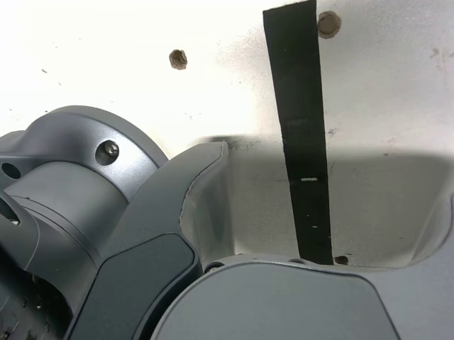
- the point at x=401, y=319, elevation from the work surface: 9 centimetres
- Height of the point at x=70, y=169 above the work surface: 3 centimetres
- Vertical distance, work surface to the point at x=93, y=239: 5 centimetres
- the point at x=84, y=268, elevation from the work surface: 6 centimetres
